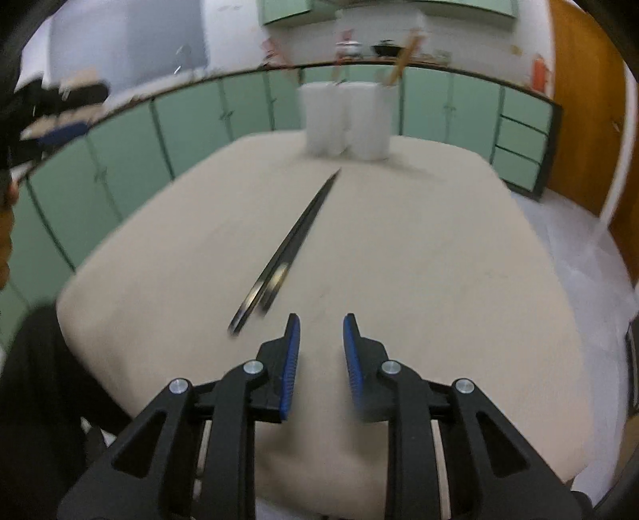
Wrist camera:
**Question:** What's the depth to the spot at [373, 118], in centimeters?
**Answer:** About 31.6 centimeters

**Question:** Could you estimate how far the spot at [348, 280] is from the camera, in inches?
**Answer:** About 7.3 inches

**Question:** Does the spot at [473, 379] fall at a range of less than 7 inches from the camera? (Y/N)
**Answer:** Y

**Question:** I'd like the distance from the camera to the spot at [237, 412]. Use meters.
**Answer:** About 0.058 meters

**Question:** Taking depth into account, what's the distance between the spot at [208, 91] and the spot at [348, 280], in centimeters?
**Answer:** About 166.4 centimeters

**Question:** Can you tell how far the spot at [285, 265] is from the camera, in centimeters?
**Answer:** About 19.6 centimeters

